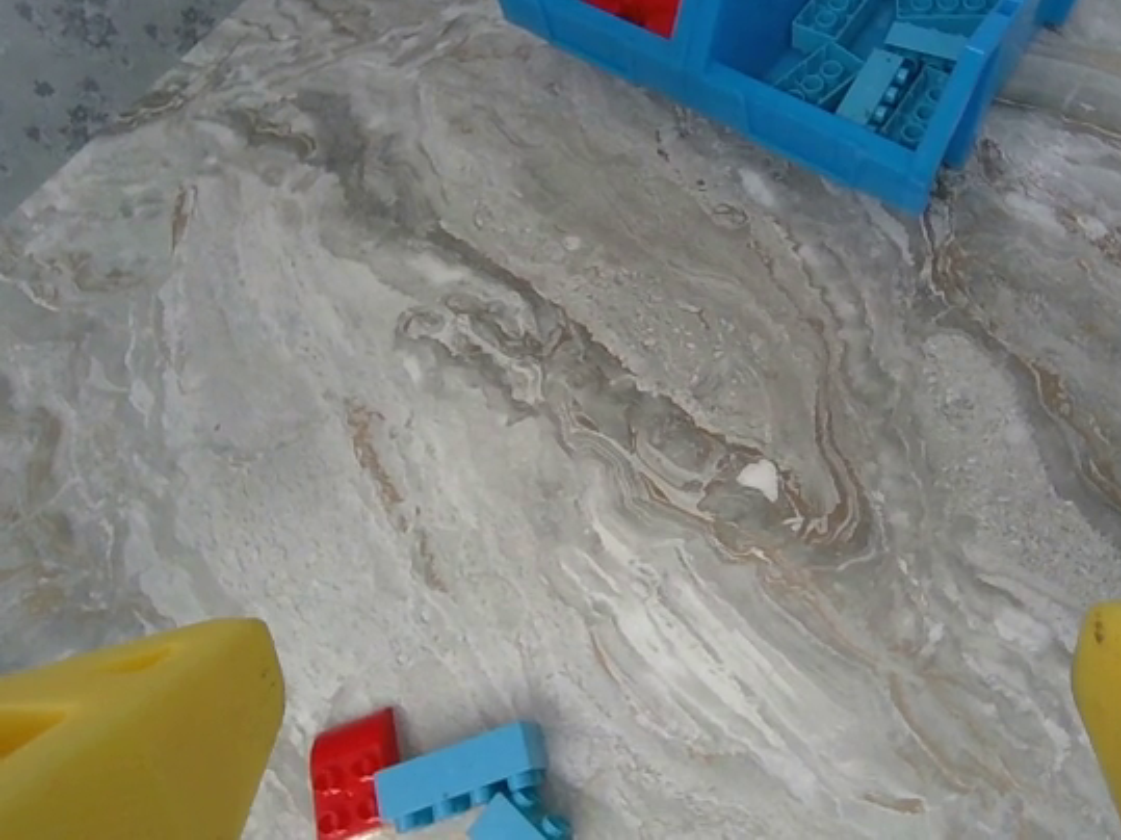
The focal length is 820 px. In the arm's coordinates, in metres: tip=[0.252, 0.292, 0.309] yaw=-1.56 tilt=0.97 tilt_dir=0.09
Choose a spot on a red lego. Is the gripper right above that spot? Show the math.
Red lego: at (358, 747)
Where the gripper would land: (758, 768)
Error right in the picture ≈ -0.170 m
Error up in the picture ≈ 0.010 m
Picture right, in the arm's axes = (cos(yaw), sin(yaw)) = (cos(-1.56), sin(-1.56)) = (0.011, -1.000)
Picture up, in the arm's axes = (-sin(yaw), cos(yaw)) = (1.000, 0.011)
Move = error right × picture right + error up × picture up = -0.170 × (0.011, -1.000) + 0.010 × (1.000, 0.011) = (0.008, 0.170) m
Target = tip + move = (0.252, 0.292) + (0.008, 0.170) = (0.260, 0.462) m
Distance to move = √(0.008² + 0.170²) = 0.170 m
Lined up (within 0.02 m)? 0.170 ≥ 0.02, so no
